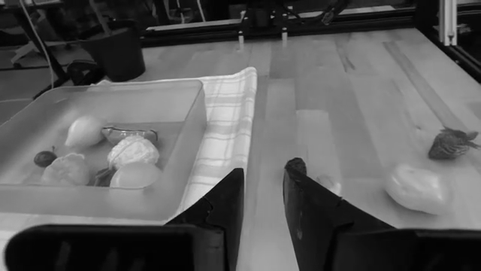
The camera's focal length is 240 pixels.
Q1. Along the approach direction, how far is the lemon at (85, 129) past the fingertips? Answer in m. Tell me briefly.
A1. About 0.225 meters, forward only.

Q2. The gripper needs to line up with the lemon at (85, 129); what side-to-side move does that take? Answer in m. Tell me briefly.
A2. Approximately 0.232 meters left.

